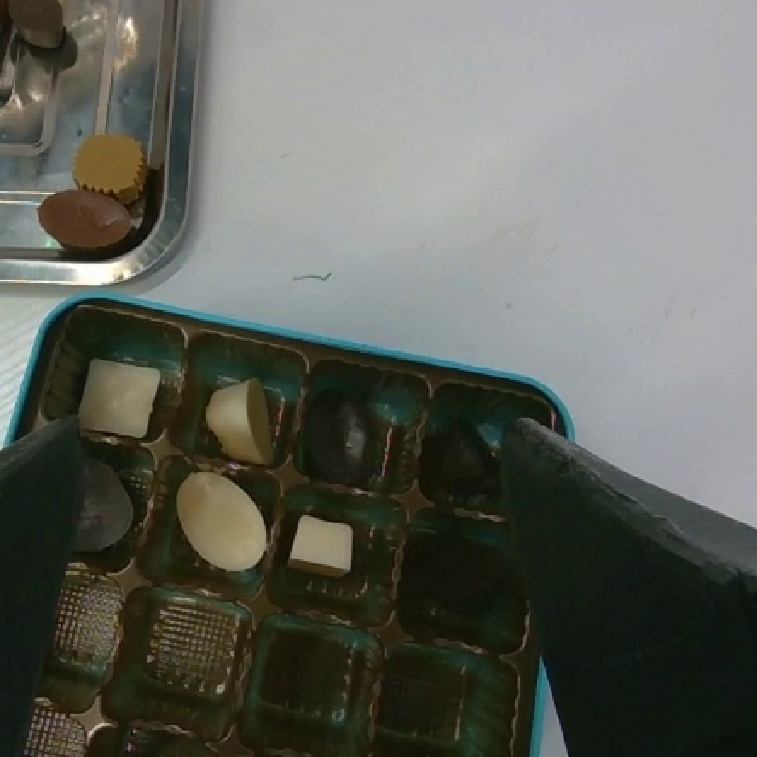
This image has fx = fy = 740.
If the image were cropped to keep only x >= width / 2, would the round brown disc at column 82, row 219 be cut out?
Yes
If this photo were flipped vertically, which side would the round brown disc at column 82, row 219 be on, right or left?
Left
